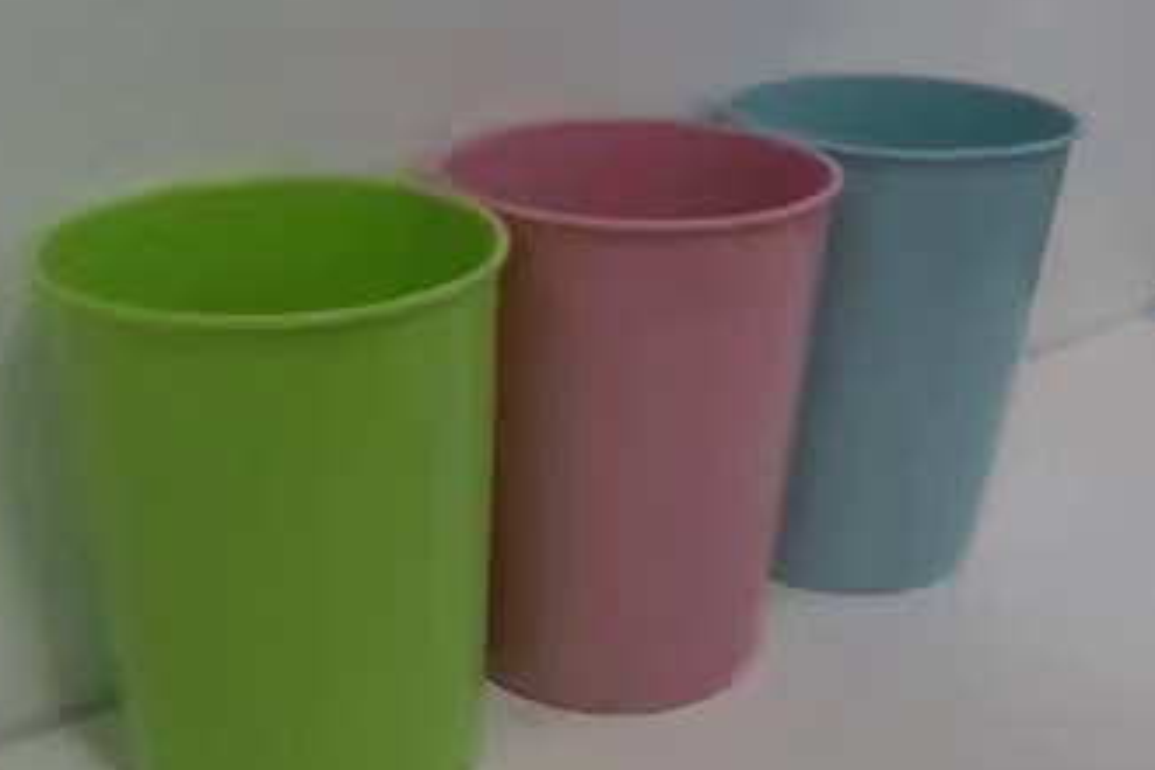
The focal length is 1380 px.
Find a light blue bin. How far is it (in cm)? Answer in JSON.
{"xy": [918, 327], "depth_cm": 61.9}
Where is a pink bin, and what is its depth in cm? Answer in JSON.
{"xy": [635, 400], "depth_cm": 53.6}
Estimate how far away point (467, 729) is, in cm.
56.6
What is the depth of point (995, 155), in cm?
58.3
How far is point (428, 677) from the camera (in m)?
0.520
